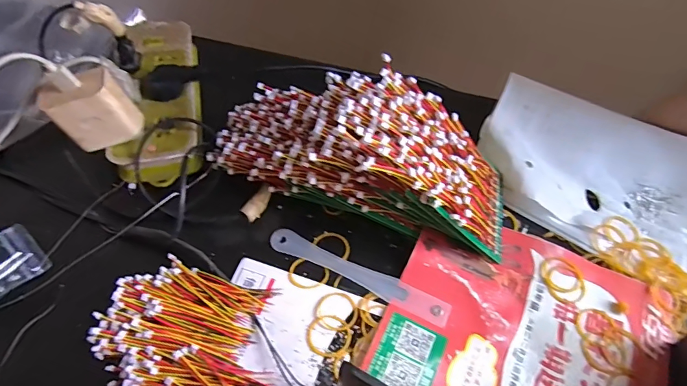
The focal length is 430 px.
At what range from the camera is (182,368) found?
0.969 ft

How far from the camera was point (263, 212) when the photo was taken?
0.37m

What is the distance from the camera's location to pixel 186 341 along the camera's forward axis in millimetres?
305

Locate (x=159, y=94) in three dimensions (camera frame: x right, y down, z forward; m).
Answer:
(-0.169, -0.090, 0.394)

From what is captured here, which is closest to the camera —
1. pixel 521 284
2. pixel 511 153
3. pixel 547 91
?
pixel 521 284

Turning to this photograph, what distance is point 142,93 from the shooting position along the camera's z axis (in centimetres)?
39.7

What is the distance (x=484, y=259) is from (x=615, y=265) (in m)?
0.11

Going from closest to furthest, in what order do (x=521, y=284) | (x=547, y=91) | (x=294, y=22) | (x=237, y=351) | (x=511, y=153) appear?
(x=237, y=351)
(x=521, y=284)
(x=511, y=153)
(x=547, y=91)
(x=294, y=22)

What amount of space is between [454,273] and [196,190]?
0.23 meters

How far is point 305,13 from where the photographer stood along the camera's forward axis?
87.6cm

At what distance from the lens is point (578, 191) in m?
0.39

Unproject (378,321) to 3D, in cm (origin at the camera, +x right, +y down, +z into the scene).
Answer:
(2.6, 9.8, 32.8)

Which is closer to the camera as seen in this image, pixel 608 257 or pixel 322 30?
pixel 608 257

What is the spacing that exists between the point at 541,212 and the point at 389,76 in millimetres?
190

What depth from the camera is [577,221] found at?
1.249 ft

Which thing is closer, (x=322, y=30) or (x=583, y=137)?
(x=583, y=137)

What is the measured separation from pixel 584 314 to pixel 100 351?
14.15 inches

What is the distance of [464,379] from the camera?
1.006 feet

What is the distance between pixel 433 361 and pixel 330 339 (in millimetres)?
76

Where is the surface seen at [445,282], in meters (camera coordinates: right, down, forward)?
(0.081, 0.071, 0.341)

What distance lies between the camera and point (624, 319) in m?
0.33

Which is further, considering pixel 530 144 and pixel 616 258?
pixel 530 144

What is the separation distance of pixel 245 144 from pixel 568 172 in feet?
0.97
